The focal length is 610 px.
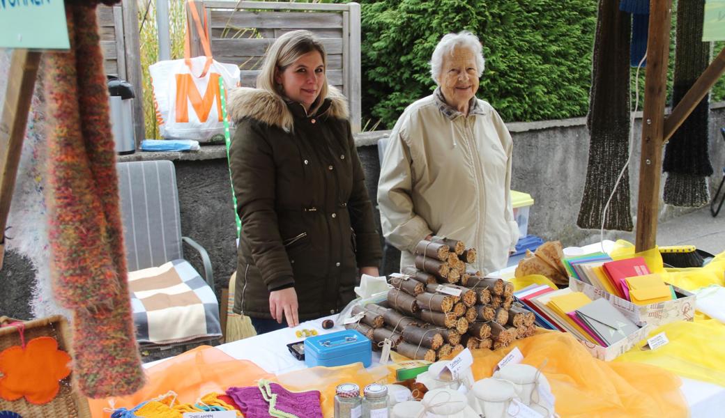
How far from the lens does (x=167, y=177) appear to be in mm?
3451

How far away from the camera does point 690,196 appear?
2.76 m

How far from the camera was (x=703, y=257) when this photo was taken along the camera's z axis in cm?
299

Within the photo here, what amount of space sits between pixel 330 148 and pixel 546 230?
3.93 meters

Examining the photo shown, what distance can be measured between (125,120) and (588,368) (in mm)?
2850

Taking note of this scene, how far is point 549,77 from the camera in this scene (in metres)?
6.24

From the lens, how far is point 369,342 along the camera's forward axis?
1908 millimetres

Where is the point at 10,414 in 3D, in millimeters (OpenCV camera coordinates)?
(-663, 386, 1146)

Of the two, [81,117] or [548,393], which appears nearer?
[81,117]

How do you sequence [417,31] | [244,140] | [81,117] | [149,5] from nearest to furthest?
1. [81,117]
2. [244,140]
3. [149,5]
4. [417,31]

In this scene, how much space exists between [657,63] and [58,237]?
238 cm

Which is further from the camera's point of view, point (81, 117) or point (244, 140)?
point (244, 140)

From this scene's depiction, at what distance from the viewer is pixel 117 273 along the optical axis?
0.96m

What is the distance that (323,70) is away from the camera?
8.13 ft

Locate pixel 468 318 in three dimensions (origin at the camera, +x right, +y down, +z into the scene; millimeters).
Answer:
(339, 348, 1943)

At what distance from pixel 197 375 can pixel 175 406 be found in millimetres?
162

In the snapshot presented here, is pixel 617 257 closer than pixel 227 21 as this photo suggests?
Yes

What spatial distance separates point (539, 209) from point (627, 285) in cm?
361

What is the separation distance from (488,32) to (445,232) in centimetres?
335

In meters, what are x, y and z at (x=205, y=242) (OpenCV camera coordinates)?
(-0.97, 0.21, 3.77)

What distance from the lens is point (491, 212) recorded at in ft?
10.1

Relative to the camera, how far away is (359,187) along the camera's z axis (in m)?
2.72

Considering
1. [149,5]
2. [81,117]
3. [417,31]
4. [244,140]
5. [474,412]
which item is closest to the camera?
[81,117]
